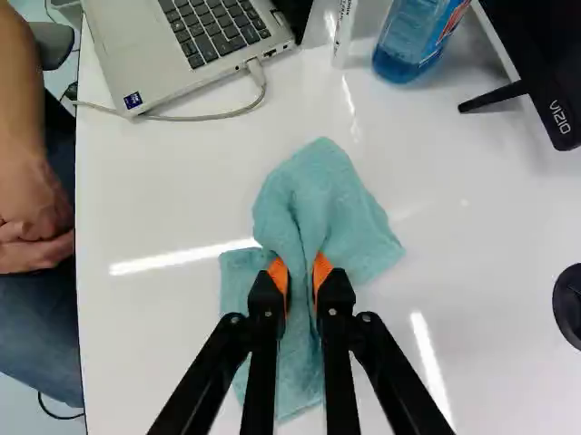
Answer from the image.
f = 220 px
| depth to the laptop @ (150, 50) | 25.3 cm |
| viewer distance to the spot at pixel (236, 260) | 20.0 cm |
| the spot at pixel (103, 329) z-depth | 20.3 cm |
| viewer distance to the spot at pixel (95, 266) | 21.5 cm |
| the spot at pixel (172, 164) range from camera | 23.7 cm |
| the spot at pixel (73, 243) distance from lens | 37.2 cm |
